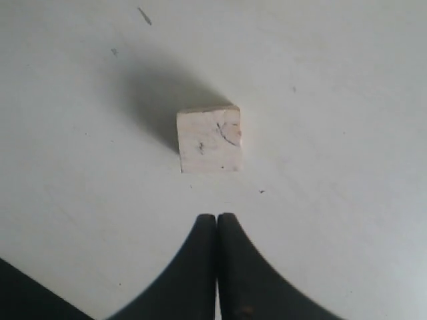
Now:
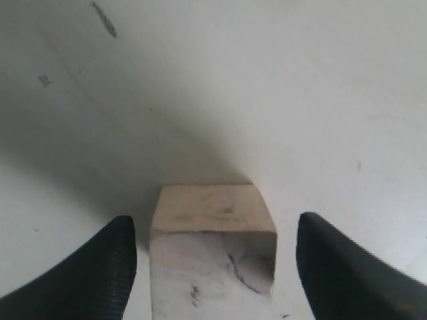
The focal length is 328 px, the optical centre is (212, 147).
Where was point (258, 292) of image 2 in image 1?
[233, 144]
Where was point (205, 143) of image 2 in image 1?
[203, 81]
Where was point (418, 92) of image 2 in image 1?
[322, 41]
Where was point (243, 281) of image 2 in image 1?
[225, 138]
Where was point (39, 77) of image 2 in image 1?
[111, 50]
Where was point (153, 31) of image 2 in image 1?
[170, 19]
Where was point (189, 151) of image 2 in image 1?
[194, 86]
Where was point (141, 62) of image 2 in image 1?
[165, 37]
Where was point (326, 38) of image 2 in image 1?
[265, 15]
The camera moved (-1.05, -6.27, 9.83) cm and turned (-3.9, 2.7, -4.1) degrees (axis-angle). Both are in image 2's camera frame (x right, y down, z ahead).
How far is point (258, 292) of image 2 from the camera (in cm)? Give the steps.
In image 1: (233, 144)
Lens distortion: small
With the camera's turn undone = (233, 144) rotated by (3.9, -2.7, 4.1) degrees = (219, 123)
Shift in y = 123 - 292 = -169 px
Pixels from centre = 123 - 147 = -24 px
Depth = (focal length × move down - pixels from centre × move ahead) / shift = (328 × (-6.27) - (-24) × 9.83) / (-169) = (-2056.56 - (-235.92)) / (-169) = -1820.64 / (-169) = 10.8 cm
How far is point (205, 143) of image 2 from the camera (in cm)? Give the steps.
In image 1: (203, 81)
Lens distortion: small
With the camera's turn undone = (203, 81) rotated by (3.9, -2.7, 4.1) degrees = (193, 56)
Shift in y = 56 - 143 = -87 px
Pixels from centre = 56 - 147 = -91 px
Depth = (focal length × move down - pixels from centre × move ahead) / shift = (328 × (-6.27) - (-91) × 9.83) / (-87) = (-2056.56 - (-894.53)) / (-87) = -1162.03 / (-87) = 13.4 cm
